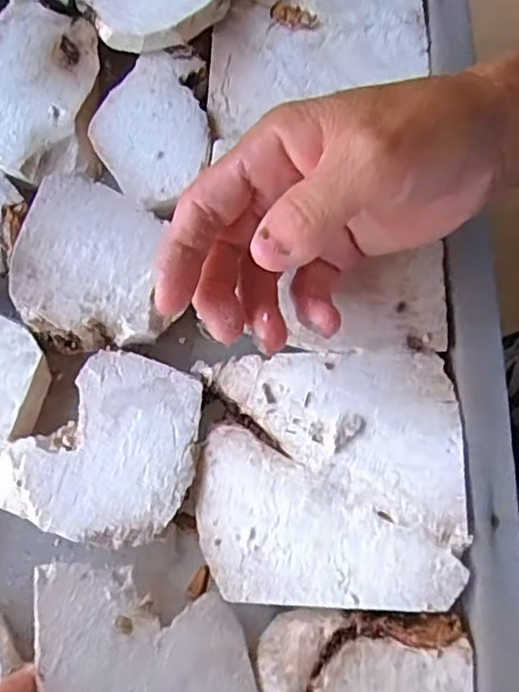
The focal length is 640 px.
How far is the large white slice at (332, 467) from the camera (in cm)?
26.0
